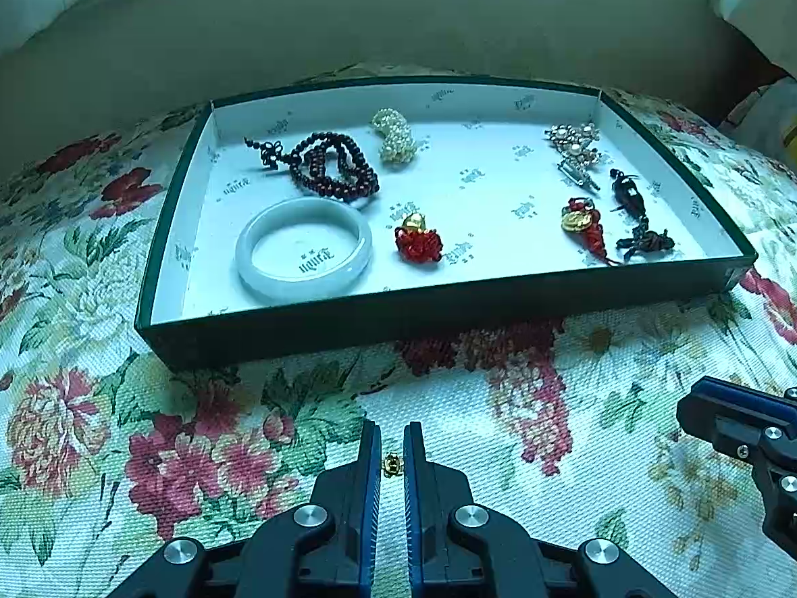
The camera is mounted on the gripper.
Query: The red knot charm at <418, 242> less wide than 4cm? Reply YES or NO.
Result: YES
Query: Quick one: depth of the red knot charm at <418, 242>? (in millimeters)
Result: 199mm
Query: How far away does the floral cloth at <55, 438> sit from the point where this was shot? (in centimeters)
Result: 14.5cm
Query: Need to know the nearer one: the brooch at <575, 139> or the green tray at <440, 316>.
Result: The green tray
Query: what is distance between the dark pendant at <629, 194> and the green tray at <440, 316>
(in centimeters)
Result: 17.7cm
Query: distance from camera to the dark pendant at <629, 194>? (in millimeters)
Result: 235mm
